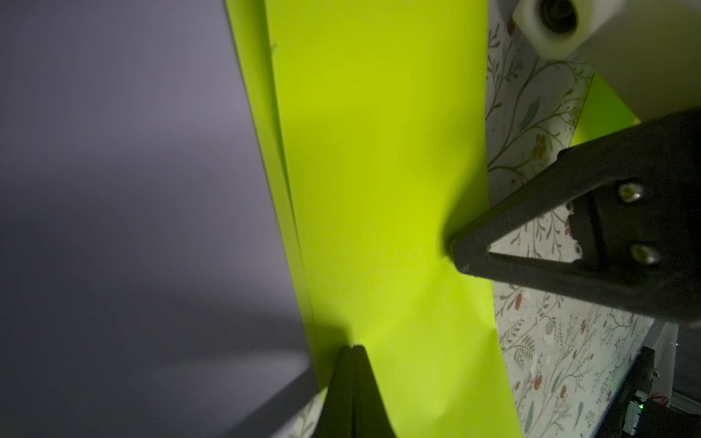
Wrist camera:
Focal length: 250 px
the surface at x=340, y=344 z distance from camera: 9.6 centimetres
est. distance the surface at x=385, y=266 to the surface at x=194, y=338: 6.8 centimetres
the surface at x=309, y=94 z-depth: 7.0 centimetres
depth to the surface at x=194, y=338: 7.0 centimetres
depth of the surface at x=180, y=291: 6.7 centimetres
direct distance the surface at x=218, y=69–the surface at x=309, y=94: 2.3 centimetres
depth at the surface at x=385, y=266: 10.1 centimetres
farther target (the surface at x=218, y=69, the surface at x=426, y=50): The surface at x=426, y=50
